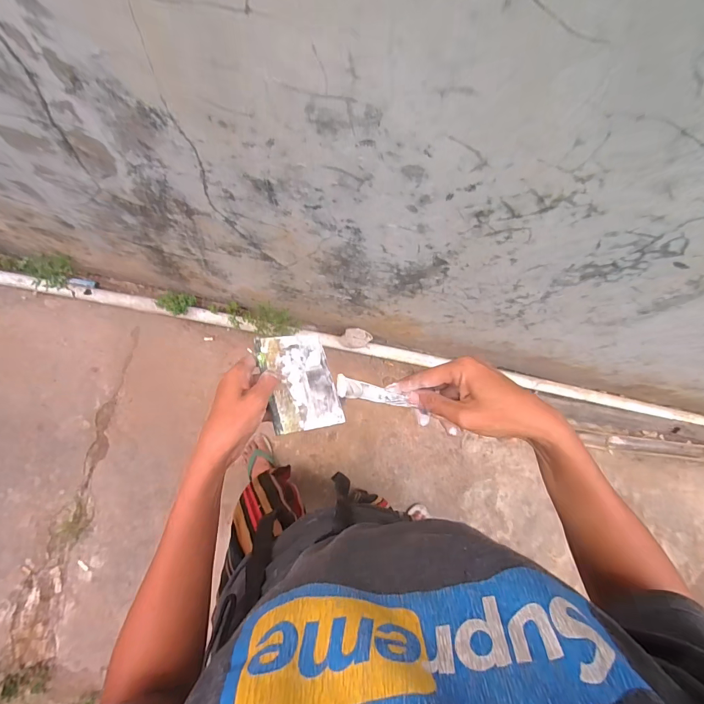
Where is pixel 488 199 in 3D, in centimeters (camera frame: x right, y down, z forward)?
(20.0, -22.2, 54.6)

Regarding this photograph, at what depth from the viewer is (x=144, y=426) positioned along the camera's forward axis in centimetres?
120.1

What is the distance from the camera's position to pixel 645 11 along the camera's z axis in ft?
0.999

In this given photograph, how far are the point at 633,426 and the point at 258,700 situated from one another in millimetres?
1611

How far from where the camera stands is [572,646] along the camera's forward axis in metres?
0.191

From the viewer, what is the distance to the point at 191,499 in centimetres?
33.4

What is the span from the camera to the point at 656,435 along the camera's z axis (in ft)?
4.500

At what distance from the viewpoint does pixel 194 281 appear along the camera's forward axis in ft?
3.596

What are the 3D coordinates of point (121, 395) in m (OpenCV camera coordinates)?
(-0.745, 0.140, 1.210)

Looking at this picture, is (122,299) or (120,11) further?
(122,299)

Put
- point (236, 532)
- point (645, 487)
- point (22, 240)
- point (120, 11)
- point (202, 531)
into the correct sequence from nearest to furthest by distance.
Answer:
point (202, 531), point (120, 11), point (236, 532), point (22, 240), point (645, 487)

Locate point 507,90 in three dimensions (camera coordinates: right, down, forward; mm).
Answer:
(159, -267, 381)

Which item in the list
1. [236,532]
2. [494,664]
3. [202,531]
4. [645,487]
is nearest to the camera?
[494,664]

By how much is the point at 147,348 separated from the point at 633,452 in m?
1.760

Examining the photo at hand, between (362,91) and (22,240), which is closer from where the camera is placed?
(362,91)

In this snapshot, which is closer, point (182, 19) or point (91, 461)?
point (182, 19)

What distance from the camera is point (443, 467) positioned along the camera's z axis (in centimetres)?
129.1

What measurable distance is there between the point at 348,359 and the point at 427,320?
0.352 metres

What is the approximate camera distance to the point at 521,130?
42.3cm

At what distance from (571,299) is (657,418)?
962 millimetres

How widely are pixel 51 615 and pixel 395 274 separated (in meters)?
1.298

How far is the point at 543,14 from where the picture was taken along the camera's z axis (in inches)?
12.25

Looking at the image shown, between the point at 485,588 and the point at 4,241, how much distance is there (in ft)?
4.814
